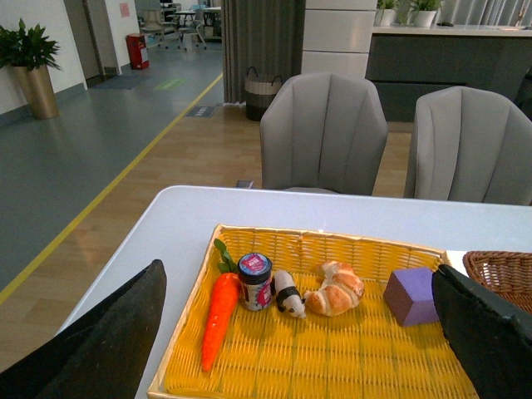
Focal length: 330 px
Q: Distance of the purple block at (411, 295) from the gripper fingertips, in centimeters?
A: About 40.9 centimeters.
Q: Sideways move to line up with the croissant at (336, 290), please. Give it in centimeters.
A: 9.4 centimeters right.
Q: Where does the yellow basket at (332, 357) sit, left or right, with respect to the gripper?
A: It's right for the yellow basket at (332, 357).
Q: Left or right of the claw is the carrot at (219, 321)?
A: Left, I think.
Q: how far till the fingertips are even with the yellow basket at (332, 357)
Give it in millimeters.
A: Roughly 200 millimeters ahead of the tips.
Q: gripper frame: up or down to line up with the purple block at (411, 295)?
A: It's down.
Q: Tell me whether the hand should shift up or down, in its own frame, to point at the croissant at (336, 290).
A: You'd move down.
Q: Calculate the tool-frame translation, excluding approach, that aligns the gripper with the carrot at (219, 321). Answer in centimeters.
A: Move the gripper 7.1 centimeters left and 29.4 centimeters down.
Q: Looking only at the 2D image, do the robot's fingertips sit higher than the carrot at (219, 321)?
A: Yes.
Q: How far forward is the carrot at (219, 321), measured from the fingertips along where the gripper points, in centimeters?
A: Roughly 23.3 centimeters ahead of the tips.
